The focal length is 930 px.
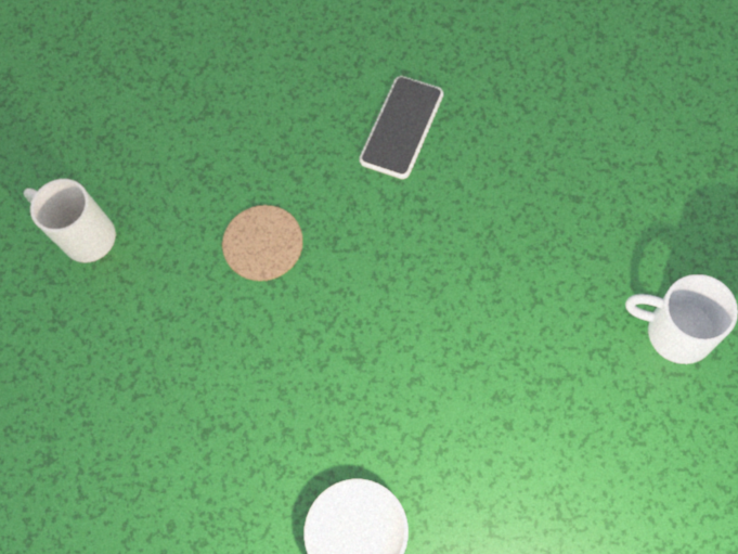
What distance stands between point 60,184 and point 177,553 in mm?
458

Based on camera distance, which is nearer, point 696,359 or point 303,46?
point 696,359

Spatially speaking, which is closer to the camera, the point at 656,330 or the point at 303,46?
the point at 656,330

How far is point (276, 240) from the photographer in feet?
3.87

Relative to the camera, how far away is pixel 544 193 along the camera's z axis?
117.9cm

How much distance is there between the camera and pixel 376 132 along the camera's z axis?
1.22m

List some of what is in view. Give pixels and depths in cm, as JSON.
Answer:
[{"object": "coaster", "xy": [262, 243], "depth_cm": 117.9}, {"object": "phone", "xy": [401, 127], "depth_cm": 121.8}, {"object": "mug", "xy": [691, 313], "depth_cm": 110.5}]

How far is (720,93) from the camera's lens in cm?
121.0

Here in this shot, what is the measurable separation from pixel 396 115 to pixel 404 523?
1.722 feet

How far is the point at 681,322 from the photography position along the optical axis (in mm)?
1102

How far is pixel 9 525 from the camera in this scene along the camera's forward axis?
1083 mm

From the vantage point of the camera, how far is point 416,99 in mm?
1231

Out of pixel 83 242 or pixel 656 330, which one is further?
pixel 83 242

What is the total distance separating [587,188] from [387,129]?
0.27 m

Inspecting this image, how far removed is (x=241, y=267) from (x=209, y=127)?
0.21 m

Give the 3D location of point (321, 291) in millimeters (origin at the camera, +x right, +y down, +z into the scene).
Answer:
(-59, 17, 1155)

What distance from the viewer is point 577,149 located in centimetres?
119.7

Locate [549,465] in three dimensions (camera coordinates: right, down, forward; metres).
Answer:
(0.207, 0.216, 1.060)
